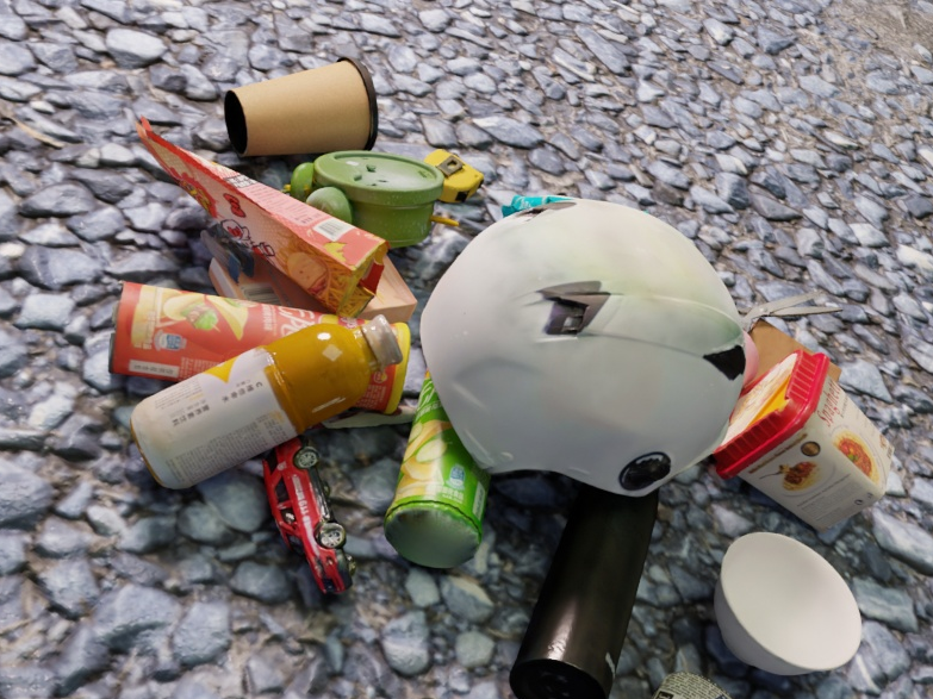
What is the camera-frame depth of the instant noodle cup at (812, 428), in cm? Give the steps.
Opposite edges: (771, 368), (870, 506)
Actual size parallel to the image plane: about 14.9 cm
Apparent size = sqrt((870 - 771)^2 + (506 - 368)^2) = 170 px
Focal length: about 1090 px
Distance = focal length * actual size / apparent size = 1090 * 14.9 / 170 = 95.5 cm
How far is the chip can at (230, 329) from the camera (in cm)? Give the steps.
Opposite edges: (116, 327), (407, 371)
Actual size parallel to the image plane: about 22.1 cm
Apparent size = sqrt((407 - 116)^2 + (371 - 327)^2) = 294 px
Distance = focal length * actual size / apparent size = 1090 * 22.1 / 294 = 81.9 cm
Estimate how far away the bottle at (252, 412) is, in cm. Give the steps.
Opposite edges: (142, 455), (409, 329)
Actual size parallel to the image plane: about 20.5 cm
Apparent size = sqrt((409 - 142)^2 + (455 - 329)^2) = 295 px
Distance = focal length * actual size / apparent size = 1090 * 20.5 / 295 = 75.7 cm
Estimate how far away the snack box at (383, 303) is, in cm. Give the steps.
Opposite edges: (208, 271), (415, 298)
Actual size parallel to the image plane: about 17.6 cm
Apparent size = sqrt((415 - 208)^2 + (298 - 271)^2) = 209 px
Distance = focal length * actual size / apparent size = 1090 * 17.6 / 209 = 91.8 cm
